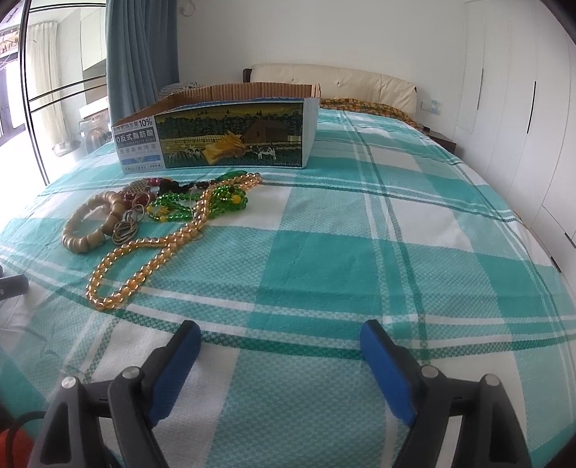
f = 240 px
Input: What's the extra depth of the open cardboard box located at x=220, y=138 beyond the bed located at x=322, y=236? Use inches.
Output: 3.3 in
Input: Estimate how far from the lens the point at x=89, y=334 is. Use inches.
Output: 4.0 in
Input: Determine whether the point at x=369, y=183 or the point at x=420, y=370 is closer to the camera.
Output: the point at x=420, y=370
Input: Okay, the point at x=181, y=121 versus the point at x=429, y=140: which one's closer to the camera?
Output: the point at x=181, y=121
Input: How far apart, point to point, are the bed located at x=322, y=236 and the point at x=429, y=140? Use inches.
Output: 19.5 in
